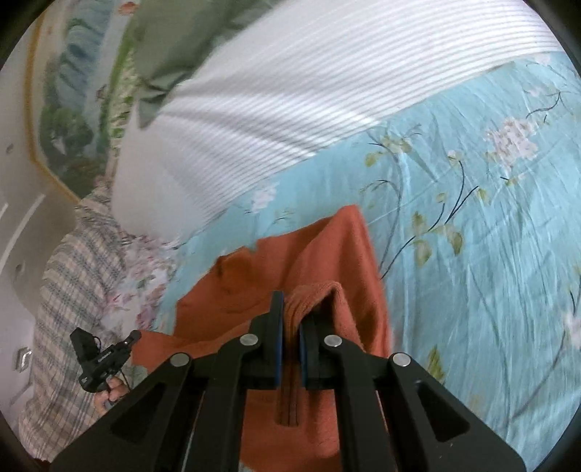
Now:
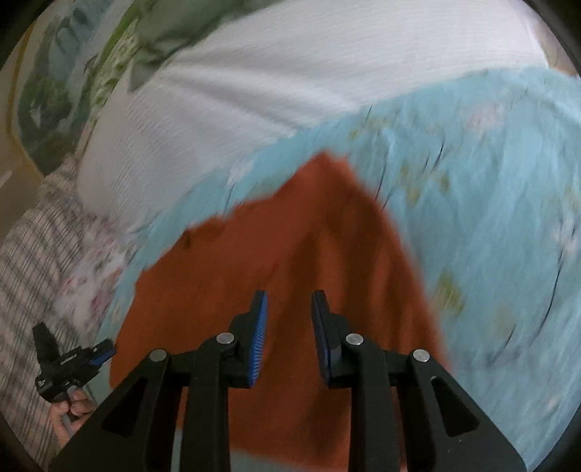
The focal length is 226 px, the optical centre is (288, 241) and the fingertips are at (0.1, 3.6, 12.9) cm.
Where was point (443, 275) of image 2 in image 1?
[436, 349]
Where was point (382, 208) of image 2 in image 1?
[392, 261]
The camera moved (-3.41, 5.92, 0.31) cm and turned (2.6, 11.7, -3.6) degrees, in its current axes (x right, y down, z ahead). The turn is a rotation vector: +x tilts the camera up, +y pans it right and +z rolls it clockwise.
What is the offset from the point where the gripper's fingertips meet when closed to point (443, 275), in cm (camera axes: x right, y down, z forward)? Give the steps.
In image 1: (436, 349)
Lens distortion: too large to triangulate
Depth by eye ≈ 12.4 cm
Right of the camera ≈ 10.4 cm
Down from the camera ≈ 2.2 cm
From the fingertips = (right, down, depth) - fingertips = (10.4, 2.2, 12.4) - (0.1, 3.6, 12.9) = (10.3, -1.4, -0.5) cm
Between the fingers? no
